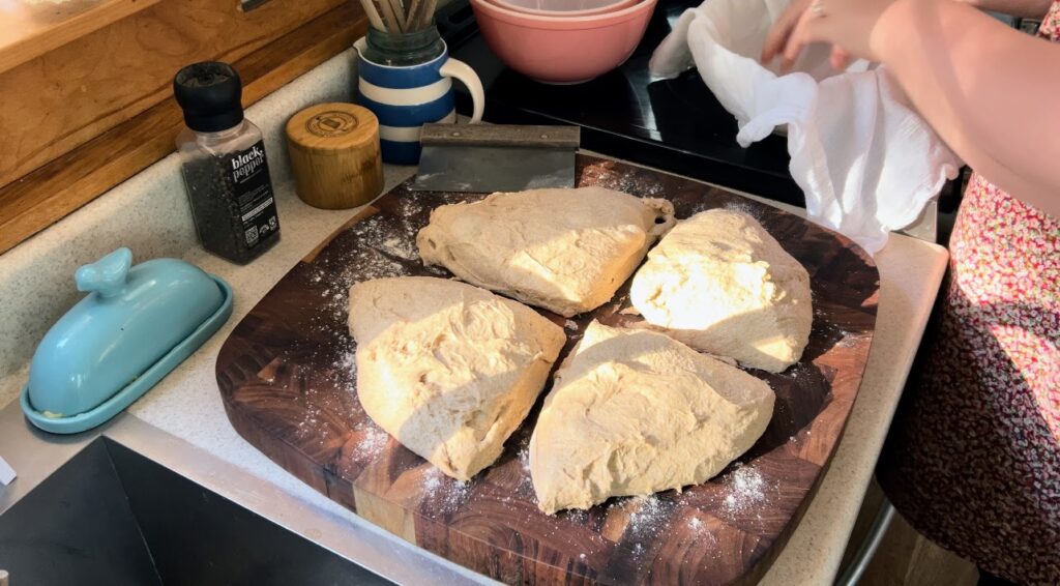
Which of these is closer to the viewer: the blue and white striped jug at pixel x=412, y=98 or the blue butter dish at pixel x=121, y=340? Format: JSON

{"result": "blue butter dish"}

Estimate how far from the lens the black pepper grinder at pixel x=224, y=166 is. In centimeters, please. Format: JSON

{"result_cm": 102.8}

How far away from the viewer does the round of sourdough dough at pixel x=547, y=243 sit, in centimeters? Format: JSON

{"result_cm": 104.7}

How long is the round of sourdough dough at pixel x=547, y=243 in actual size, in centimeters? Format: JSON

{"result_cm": 20.4}

